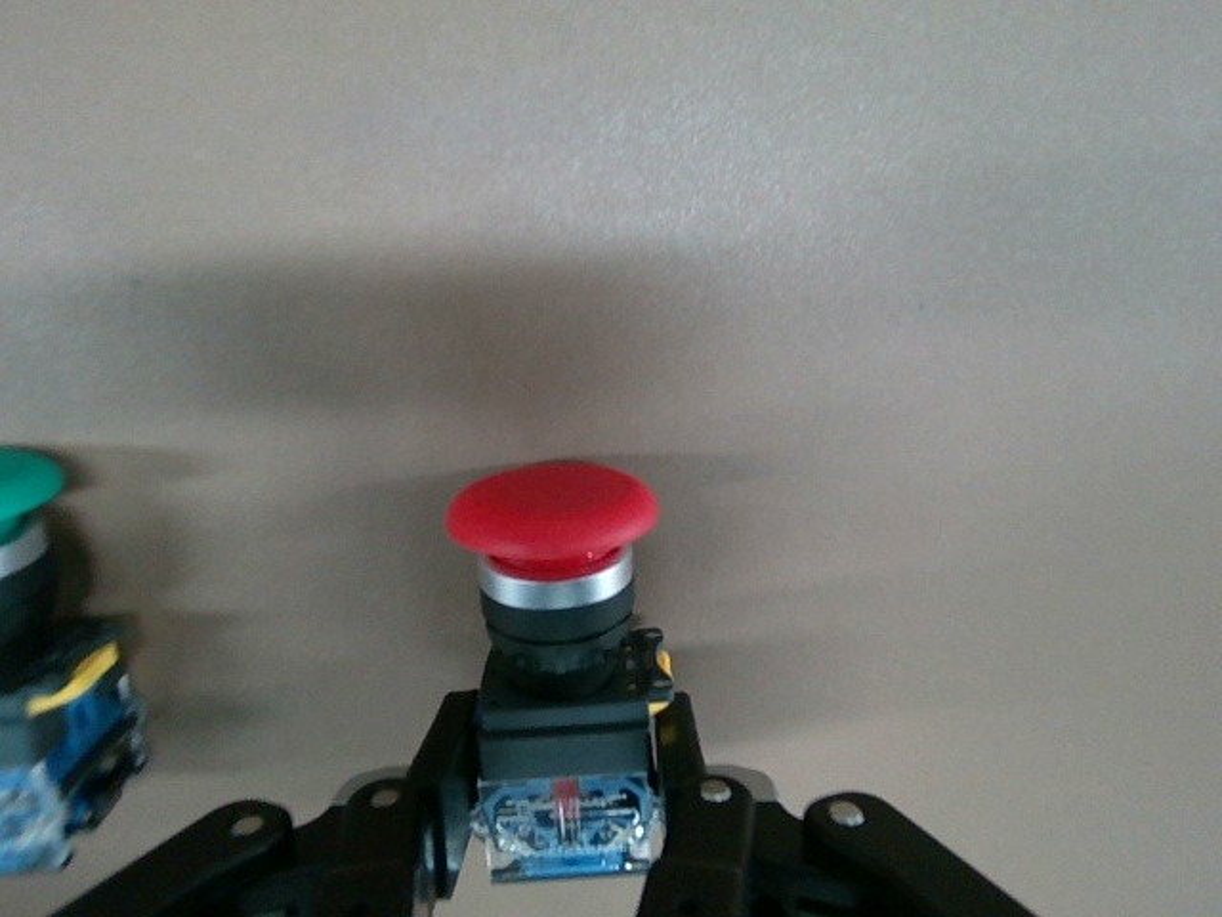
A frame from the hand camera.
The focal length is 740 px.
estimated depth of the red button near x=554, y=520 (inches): 5.0
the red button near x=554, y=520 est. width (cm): 3.7
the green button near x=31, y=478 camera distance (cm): 13.9
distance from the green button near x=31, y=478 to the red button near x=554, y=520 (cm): 10.1
